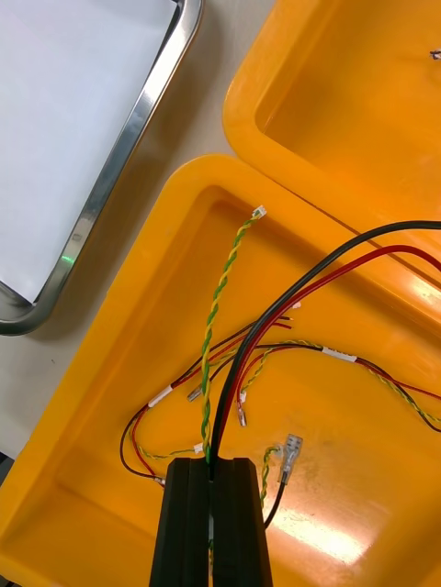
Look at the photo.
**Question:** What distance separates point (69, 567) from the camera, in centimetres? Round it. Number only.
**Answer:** 25

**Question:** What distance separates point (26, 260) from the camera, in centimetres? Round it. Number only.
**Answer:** 26

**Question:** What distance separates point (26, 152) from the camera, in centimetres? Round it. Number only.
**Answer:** 24

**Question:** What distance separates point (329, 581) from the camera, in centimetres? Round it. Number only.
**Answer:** 30

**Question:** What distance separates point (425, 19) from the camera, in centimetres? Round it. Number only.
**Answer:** 21

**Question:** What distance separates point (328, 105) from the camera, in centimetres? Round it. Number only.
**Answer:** 22

